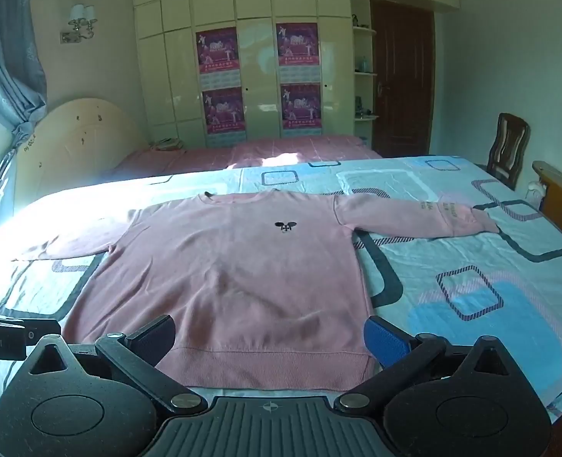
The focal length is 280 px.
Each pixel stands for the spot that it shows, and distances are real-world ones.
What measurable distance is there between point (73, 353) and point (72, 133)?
1.707m

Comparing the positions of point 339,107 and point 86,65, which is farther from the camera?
point 339,107

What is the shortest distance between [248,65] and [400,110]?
178.7cm

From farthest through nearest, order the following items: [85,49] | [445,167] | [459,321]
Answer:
[85,49], [445,167], [459,321]

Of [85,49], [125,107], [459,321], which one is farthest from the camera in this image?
[125,107]

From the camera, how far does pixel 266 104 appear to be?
2.698 meters

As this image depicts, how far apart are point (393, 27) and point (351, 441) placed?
3595 mm

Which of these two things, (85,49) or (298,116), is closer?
(85,49)

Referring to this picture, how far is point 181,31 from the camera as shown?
2243 mm

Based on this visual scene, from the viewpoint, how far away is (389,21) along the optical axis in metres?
2.433

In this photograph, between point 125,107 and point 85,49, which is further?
point 125,107

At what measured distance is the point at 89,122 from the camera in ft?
4.512

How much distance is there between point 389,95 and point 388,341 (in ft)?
11.162

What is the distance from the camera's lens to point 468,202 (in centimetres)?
71.6

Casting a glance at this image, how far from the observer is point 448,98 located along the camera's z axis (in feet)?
9.491

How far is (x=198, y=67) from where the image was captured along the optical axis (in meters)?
2.469

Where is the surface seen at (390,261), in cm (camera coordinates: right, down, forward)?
(20.7, 5.9, 51.5)

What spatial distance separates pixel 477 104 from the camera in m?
2.501

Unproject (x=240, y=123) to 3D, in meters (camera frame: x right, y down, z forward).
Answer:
(-0.400, -1.078, 2.786)

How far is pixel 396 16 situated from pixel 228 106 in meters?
2.198

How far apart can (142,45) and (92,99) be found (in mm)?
1153

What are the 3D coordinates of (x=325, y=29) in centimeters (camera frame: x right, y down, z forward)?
(44.7, -194.2, 228.9)

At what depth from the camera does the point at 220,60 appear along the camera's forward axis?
2455mm
